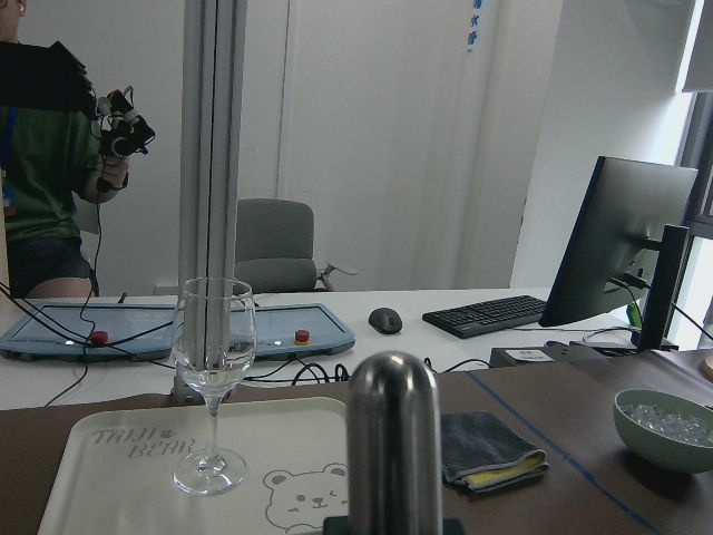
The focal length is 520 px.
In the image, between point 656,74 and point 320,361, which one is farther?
point 656,74

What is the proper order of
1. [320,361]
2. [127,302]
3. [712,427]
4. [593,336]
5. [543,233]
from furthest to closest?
[543,233]
[593,336]
[127,302]
[320,361]
[712,427]

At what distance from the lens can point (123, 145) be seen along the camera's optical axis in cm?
117.9

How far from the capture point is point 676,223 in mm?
1194

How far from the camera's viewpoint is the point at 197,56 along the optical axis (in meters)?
0.542

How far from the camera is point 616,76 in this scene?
232.4 centimetres

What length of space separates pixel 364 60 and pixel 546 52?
0.872 m

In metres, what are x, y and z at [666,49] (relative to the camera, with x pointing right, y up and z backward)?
(1.448, 1.033, -2.410)

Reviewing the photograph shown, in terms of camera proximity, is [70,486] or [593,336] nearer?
[70,486]

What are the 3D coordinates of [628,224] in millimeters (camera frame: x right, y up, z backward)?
(525, 89, -1001)

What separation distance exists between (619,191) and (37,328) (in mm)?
1111

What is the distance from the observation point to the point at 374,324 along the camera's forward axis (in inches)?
49.13

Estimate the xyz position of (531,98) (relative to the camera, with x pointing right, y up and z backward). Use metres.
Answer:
(0.761, 0.748, -2.255)

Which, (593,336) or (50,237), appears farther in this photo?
(50,237)

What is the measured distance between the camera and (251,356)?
477mm

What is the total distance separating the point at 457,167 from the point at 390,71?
1.969ft

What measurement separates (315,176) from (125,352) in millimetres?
1837

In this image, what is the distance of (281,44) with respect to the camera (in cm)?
241.8

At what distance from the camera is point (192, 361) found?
45.8 cm

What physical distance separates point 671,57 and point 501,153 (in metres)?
0.933

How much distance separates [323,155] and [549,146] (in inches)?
42.48

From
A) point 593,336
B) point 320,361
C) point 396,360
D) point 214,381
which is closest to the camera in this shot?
point 396,360

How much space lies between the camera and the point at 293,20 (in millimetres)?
2414
